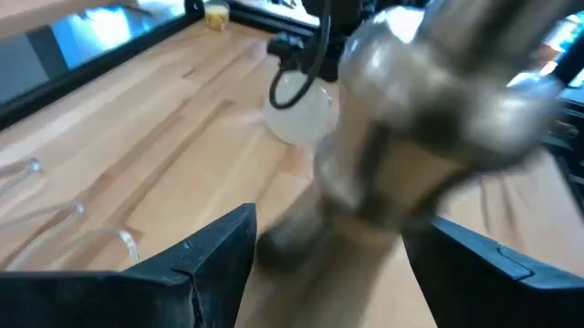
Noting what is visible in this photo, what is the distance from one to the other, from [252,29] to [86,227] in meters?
0.601

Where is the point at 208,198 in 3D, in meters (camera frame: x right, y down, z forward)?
(-0.100, 0.036, 0.343)

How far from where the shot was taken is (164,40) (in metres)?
0.610

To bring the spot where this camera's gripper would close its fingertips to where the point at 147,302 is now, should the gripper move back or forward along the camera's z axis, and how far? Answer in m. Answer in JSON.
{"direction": "back", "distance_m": 0.064}

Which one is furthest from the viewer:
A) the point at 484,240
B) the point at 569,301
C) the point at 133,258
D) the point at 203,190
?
the point at 203,190

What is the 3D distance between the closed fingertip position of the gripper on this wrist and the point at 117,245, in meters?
0.262

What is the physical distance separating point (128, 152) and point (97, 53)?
9.77 inches

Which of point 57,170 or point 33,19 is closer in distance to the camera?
point 57,170

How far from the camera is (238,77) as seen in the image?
54.8 centimetres

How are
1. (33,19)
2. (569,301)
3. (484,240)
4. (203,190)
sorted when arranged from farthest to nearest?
(33,19)
(203,190)
(484,240)
(569,301)

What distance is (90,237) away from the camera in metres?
0.288

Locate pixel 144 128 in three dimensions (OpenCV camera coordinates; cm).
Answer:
(-20.9, -5.4, 41.0)

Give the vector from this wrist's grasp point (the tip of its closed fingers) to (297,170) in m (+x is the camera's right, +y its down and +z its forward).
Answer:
(-0.007, -0.014, 0.287)

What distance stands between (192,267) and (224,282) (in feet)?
0.059

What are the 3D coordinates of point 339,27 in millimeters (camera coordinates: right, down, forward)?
(53, -162, 341)

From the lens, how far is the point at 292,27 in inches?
28.23

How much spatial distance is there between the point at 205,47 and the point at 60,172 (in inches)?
15.30

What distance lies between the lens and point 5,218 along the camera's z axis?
0.947 feet

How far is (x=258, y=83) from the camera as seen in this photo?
21.41 inches

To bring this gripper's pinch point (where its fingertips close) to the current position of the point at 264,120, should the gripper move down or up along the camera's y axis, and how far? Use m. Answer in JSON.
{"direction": "up", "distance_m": 0.092}

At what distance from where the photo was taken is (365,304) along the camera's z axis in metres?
0.285

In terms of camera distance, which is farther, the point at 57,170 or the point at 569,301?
the point at 57,170

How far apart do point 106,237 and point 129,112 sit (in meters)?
0.211

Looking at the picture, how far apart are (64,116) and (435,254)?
48.9 centimetres

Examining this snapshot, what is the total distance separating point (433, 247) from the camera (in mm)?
79

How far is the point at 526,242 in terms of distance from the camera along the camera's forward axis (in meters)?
0.379

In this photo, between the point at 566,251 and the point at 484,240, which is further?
the point at 566,251
